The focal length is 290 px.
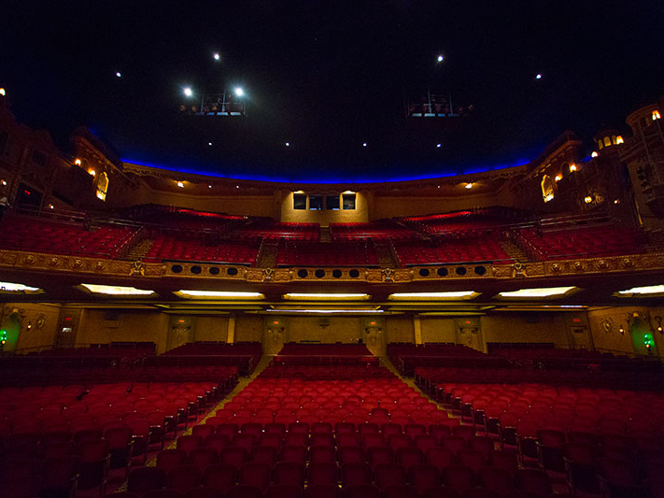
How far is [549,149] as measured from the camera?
16.4 metres

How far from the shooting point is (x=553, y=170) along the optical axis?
17.0 metres

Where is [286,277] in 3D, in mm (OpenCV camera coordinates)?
(-1854, 1164, 11822)

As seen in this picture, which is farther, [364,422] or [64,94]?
[64,94]

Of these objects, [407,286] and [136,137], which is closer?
[407,286]

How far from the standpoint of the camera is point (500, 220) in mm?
19080

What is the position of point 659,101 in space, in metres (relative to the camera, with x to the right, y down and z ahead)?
(12.90, -5.81, 11.89)

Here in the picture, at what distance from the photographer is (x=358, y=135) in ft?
50.0

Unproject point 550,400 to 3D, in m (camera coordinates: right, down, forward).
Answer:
(5.26, 3.65, 7.22)

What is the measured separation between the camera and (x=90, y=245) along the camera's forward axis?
11.5m

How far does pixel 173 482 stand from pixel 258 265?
10.5 meters

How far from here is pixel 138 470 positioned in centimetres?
344

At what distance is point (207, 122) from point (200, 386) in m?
11.6

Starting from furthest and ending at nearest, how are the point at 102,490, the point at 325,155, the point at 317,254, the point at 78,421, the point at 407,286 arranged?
the point at 325,155, the point at 317,254, the point at 407,286, the point at 78,421, the point at 102,490

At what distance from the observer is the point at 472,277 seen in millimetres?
11329

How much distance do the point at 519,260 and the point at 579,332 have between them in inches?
355

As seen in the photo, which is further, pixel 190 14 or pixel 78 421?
pixel 190 14

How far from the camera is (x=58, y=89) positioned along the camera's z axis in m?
11.7

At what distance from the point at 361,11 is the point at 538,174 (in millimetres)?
14833

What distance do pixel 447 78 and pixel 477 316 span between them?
13452mm

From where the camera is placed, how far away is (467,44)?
10306 mm

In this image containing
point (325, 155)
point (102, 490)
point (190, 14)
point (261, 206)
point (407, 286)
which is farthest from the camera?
point (261, 206)

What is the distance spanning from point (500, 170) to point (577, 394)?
1496cm
